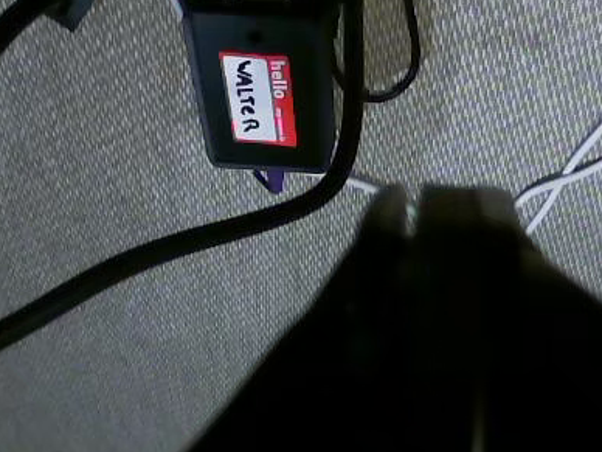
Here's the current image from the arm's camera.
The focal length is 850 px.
camera to the spot at [182, 312] distance pls
In centimeters, please. Round it. -> 94
The spot at [505, 115] — depth? In centimeters, please. Round it. -> 71
I'd like to know the distance between the spot at [439, 111] and the spot at [399, 173]. In centimeters, please. Round it. -> 7
what depth is the spot at [512, 72] at
In centimeters, please. Round it. -> 69
